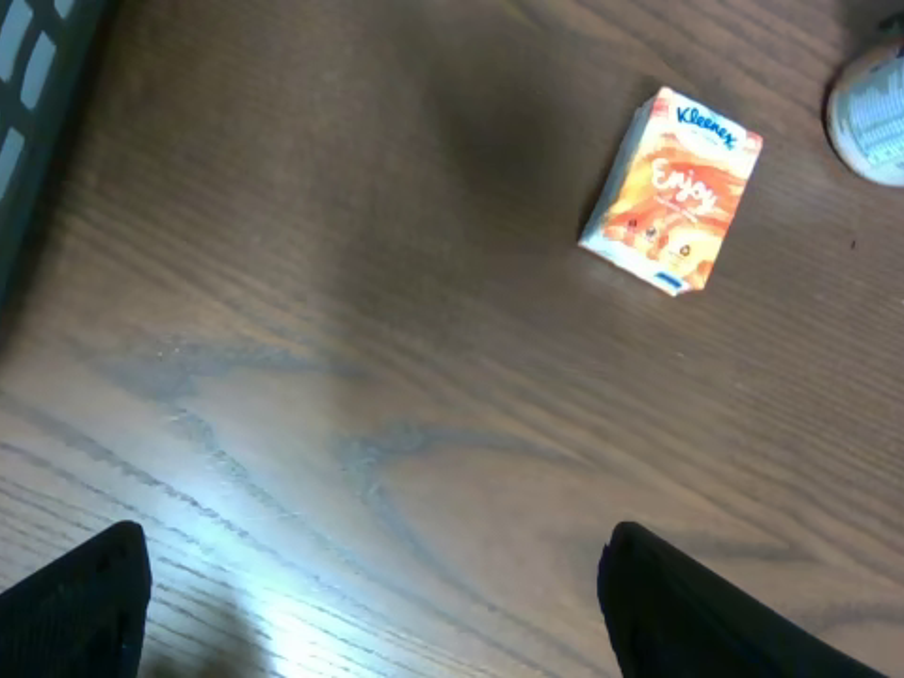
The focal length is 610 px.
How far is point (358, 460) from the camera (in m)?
0.263
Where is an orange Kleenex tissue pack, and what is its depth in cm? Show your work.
Position in the image: (671, 193)
Opposite edges: (636, 275), (711, 110)
Apparent span = √((711 − 636)² + (275 − 110)²) = 181 px
Actual span ≈ 7.5 cm
Distance from the camera = focal length × actual span / apparent span = 610 × 7.5 / 181 = 25.3 cm
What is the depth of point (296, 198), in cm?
27.0
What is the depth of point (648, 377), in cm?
27.4
